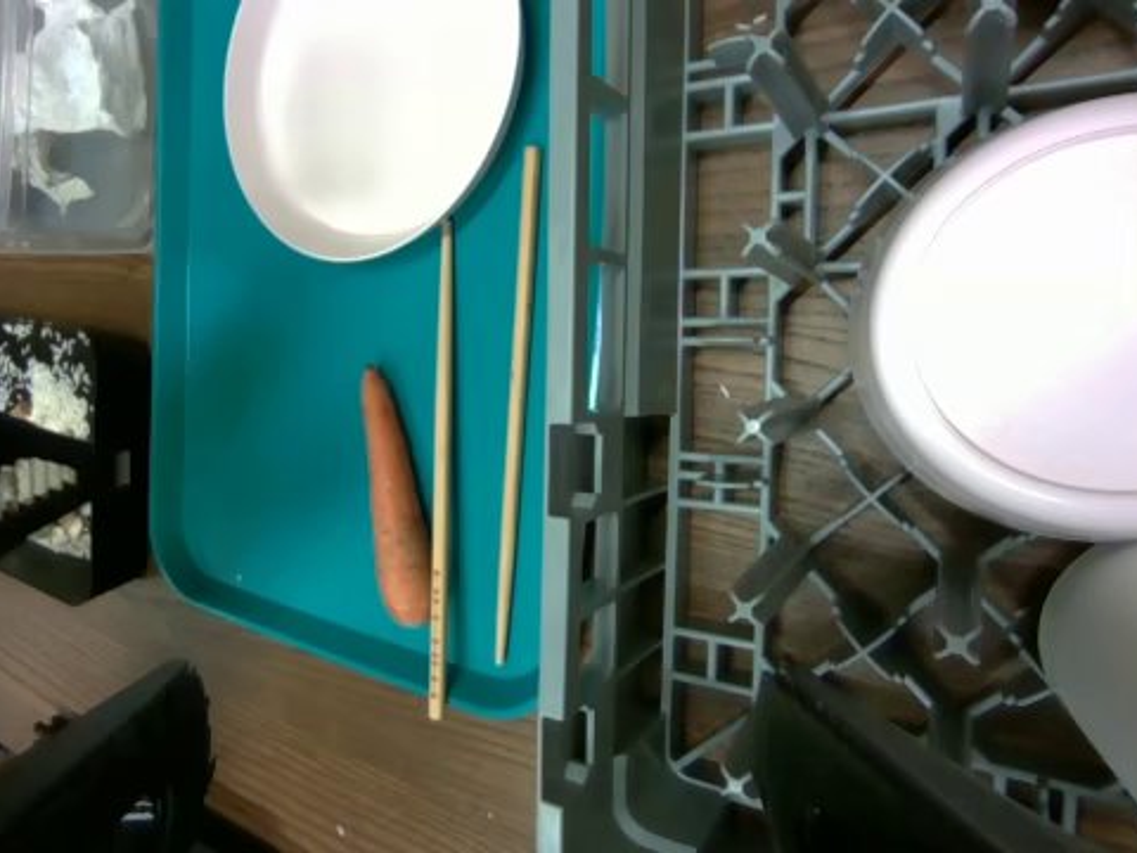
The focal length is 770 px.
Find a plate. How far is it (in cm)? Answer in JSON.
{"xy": [370, 84], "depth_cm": 38.9}
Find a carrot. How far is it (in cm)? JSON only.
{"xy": [401, 541], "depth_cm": 37.2}
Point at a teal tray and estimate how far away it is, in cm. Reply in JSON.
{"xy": [275, 321], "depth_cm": 44.0}
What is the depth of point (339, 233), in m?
0.400
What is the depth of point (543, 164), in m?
0.343
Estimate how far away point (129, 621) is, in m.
0.542
